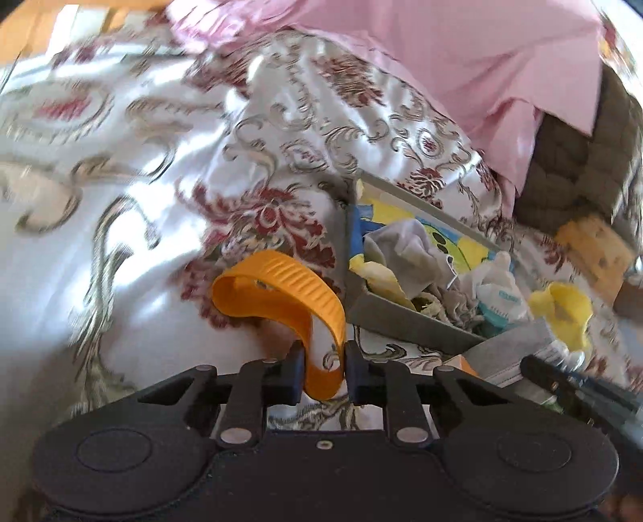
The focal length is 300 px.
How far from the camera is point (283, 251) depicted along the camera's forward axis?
232mm

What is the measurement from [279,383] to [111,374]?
7.8cm

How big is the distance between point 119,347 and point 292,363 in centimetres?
8.0

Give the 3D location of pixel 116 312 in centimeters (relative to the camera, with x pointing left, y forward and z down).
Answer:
(8.7, 10.3, 1.4)

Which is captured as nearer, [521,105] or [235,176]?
[235,176]

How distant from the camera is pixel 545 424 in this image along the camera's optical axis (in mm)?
53

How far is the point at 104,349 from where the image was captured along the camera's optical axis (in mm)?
100

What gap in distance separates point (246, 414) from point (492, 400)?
69mm

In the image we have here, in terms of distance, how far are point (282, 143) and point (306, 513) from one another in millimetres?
370

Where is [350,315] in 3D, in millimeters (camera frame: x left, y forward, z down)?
(-19, 229, 29)

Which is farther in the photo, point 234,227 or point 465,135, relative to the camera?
point 465,135

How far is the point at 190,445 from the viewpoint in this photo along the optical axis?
53 mm

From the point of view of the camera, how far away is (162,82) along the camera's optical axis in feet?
0.682

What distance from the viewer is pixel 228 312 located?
160 millimetres

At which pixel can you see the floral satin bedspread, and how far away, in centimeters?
(121, 181), 11.1 centimeters

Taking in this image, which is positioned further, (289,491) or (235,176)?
(235,176)

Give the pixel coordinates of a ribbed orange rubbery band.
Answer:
(282, 288)

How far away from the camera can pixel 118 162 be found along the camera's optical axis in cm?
11.8

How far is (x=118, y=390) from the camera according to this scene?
0.099 m
